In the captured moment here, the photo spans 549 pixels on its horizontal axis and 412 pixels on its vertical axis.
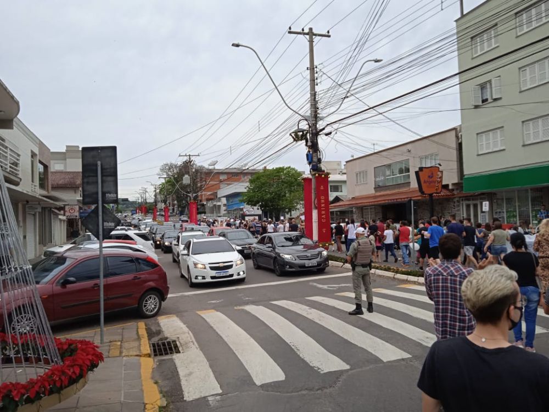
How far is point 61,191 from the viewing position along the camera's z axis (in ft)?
160

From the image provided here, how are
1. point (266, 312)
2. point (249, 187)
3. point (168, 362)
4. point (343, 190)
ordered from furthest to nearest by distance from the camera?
1. point (343, 190)
2. point (249, 187)
3. point (266, 312)
4. point (168, 362)

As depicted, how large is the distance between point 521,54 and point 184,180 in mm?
44243

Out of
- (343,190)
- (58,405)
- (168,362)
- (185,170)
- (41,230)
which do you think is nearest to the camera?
(58,405)

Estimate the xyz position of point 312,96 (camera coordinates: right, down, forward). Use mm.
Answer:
(1809, -5192, 20375)

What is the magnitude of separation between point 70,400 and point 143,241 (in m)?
16.6

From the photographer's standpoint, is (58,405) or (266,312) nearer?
(58,405)

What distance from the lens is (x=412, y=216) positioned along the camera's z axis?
48.3ft

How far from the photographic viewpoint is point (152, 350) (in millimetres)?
7113

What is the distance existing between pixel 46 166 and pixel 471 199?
103 ft

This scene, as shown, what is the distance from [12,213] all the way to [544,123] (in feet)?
81.9

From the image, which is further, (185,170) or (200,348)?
(185,170)

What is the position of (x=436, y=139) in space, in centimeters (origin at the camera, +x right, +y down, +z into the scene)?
(1194, -487, 3162)

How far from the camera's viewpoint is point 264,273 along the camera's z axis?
16203 mm

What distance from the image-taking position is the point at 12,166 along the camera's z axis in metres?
21.2

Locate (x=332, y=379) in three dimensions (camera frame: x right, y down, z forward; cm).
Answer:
(73, 220, 545)

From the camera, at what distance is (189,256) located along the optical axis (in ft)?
46.5

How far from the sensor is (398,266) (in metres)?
15.7

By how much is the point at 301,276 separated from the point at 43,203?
72.7 feet

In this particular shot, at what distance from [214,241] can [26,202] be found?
16.5 metres

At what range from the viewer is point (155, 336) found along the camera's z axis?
8070 millimetres

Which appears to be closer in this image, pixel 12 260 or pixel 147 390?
pixel 12 260

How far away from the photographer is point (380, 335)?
721 centimetres
